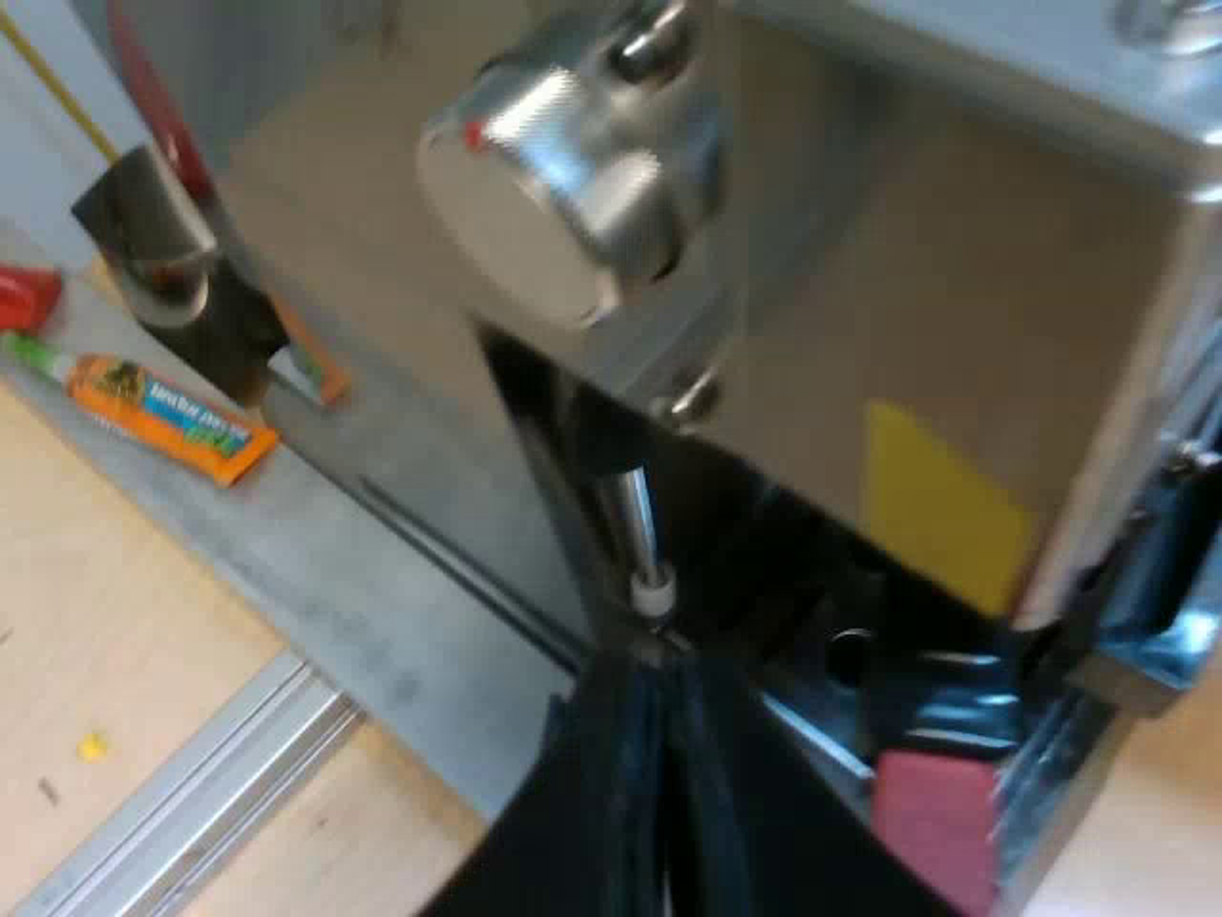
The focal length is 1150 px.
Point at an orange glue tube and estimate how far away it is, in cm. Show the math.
Location: (172, 411)
Edge pixels: (118, 429), (146, 372)
Span in the image = √((146 - 118)² + (429 - 372)²) = 64 px
Actual span ≈ 2.3 cm
Distance = focal length · actual span / span in the image = 1150 · 2.3 / 64 = 41.3 cm
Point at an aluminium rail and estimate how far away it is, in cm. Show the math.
Location: (191, 793)
Edge pixels: (153, 776), (228, 855)
Span in the image = √((228 - 153)² + (855 - 776)²) = 109 px
Actual span ≈ 3.7 cm
Distance = focal length · actual span / span in the image = 1150 · 3.7 / 109 = 39.0 cm
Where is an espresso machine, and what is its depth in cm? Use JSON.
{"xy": [917, 325], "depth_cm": 14.3}
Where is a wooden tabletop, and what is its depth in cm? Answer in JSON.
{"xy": [96, 614], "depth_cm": 46.0}
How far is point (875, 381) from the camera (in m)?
0.158
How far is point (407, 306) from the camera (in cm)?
25.7
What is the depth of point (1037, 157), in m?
0.113
